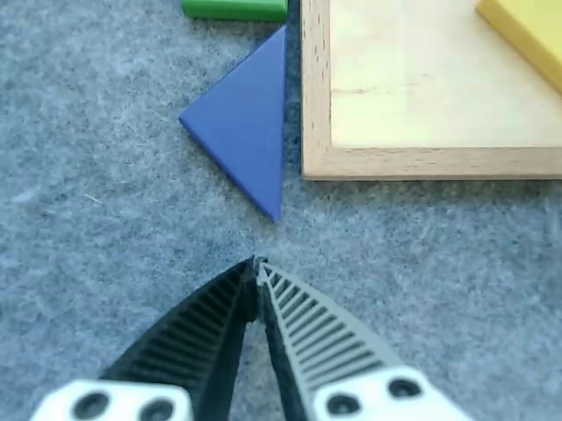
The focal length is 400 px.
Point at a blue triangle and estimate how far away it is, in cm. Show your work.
Location: (247, 132)
Edges: (180, 119), (283, 122)
Span in the image = sqrt((283 - 180)^2 + (122 - 119)^2) = 103 px
Physical span: about 3.3 cm
Depth = focal length * physical span / span in the image = 400 * 3.3 / 103 = 12.8 cm
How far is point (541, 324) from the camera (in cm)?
13.2
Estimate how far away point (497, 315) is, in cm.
13.2
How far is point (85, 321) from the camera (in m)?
0.131
